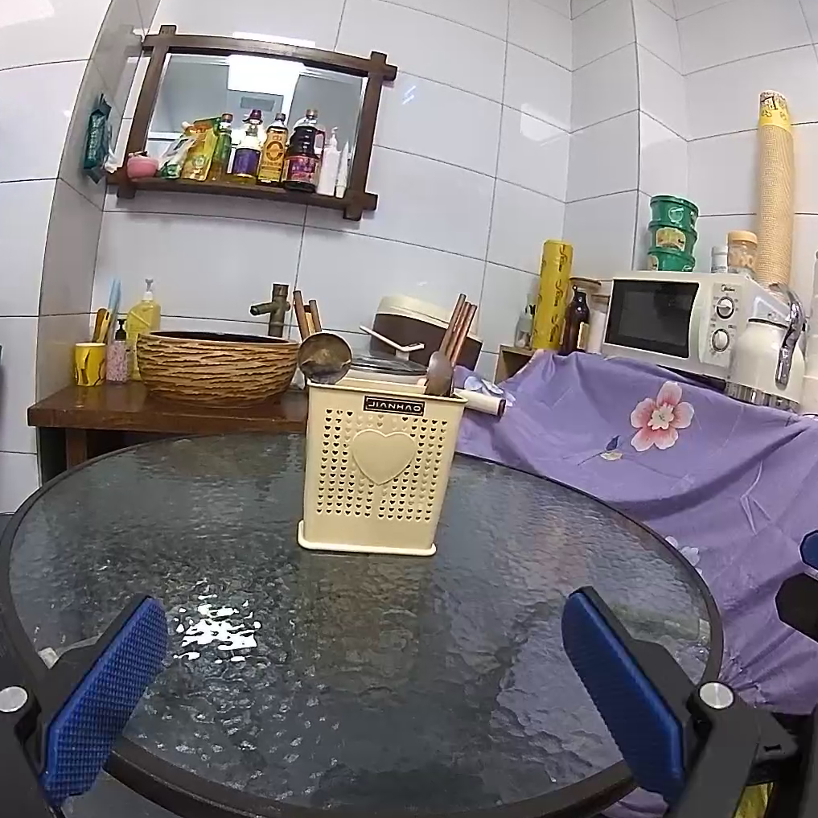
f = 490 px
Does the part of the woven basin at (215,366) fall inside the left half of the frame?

Yes.

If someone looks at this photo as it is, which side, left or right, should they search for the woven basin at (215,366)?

Left.

